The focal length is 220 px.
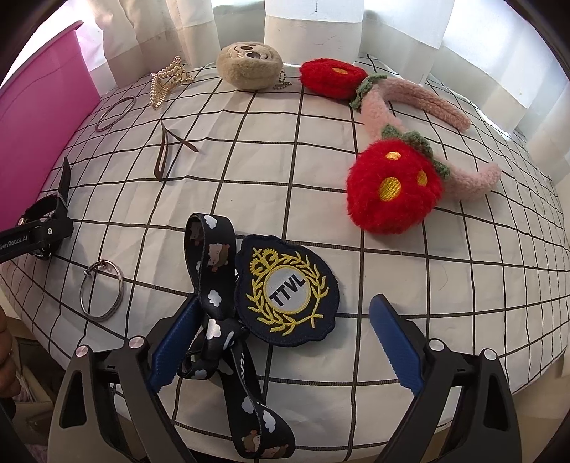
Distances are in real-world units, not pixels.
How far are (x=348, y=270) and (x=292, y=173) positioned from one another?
0.073 m

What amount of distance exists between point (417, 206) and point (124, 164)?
0.761ft

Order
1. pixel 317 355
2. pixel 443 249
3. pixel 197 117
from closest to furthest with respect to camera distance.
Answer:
pixel 317 355, pixel 443 249, pixel 197 117

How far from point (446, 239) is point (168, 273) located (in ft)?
0.612

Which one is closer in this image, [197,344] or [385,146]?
[197,344]

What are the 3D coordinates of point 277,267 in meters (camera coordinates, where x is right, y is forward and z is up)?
(-0.005, 0.112, -0.013)

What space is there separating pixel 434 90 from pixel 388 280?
30.0 cm

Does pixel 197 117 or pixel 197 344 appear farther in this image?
pixel 197 117

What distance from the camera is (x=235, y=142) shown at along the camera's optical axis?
15.5 cm

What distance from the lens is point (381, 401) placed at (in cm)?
9.0

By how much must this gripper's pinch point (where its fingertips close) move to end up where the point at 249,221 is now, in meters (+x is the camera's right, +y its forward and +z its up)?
(-0.023, 0.002, 0.049)

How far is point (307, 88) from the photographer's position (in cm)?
18.5

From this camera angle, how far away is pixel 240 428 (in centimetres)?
7.9

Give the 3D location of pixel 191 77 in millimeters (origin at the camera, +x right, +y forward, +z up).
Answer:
(-117, 197, 204)

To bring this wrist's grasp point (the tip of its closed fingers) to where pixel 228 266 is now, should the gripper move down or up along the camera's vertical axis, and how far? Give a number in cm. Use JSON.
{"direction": "up", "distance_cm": 2.5}

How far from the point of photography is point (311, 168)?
0.145m

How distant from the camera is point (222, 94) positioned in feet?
0.596

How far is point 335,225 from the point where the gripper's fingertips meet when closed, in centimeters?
5.4

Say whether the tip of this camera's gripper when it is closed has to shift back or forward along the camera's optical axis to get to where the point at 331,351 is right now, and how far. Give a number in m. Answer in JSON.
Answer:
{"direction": "back", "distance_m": 0.025}

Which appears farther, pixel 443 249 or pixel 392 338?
pixel 443 249

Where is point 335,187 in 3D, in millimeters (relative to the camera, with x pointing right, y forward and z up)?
(33, 140, 36)

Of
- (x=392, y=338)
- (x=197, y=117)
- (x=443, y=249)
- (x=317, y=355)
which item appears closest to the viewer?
(x=392, y=338)

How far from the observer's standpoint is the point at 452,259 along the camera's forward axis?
122 mm

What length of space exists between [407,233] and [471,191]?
0.228ft

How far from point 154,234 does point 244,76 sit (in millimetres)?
155

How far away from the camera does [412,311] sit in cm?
11.0

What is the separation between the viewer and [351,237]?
12.8cm
